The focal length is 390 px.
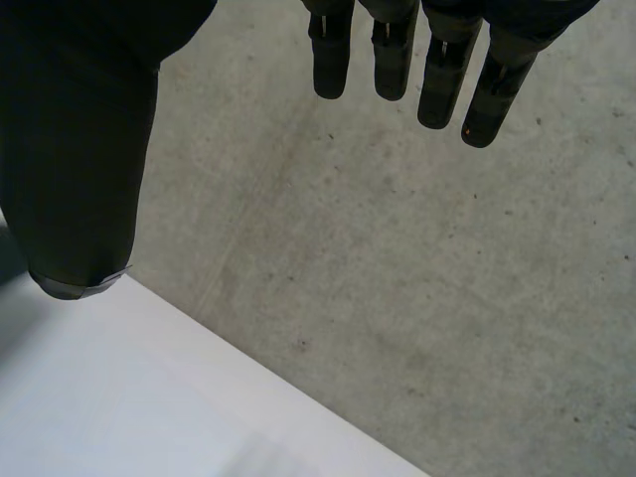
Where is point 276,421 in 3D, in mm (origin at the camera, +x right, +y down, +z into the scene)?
(-58, 285, 595)

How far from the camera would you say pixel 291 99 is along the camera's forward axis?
70.5cm

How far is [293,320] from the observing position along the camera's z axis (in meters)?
0.712

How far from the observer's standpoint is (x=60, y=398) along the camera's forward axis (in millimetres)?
436

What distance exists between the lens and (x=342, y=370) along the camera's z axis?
69.2 cm

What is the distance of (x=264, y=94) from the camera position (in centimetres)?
71.6

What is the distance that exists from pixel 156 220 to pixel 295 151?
0.312 m

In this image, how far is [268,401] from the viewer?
62.8cm

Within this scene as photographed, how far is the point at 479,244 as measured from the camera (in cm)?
63.8

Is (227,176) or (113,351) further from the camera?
(227,176)

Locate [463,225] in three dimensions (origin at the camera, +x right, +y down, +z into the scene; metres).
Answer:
(0.245, -0.017, 0.643)

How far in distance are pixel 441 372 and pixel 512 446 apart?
0.159m

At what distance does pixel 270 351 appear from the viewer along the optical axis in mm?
723

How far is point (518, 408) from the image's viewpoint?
0.627 meters

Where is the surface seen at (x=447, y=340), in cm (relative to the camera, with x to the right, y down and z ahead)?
(22.2, 17.5, 65.1)

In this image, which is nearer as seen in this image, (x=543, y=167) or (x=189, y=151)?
(x=543, y=167)

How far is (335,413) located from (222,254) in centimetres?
35.6

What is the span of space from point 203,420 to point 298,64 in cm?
59.5

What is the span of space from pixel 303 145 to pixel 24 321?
1.618 feet

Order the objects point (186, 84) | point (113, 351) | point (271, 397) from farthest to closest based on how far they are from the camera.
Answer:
point (186, 84)
point (271, 397)
point (113, 351)

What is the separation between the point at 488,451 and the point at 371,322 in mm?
281

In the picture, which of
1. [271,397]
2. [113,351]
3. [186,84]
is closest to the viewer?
[113,351]
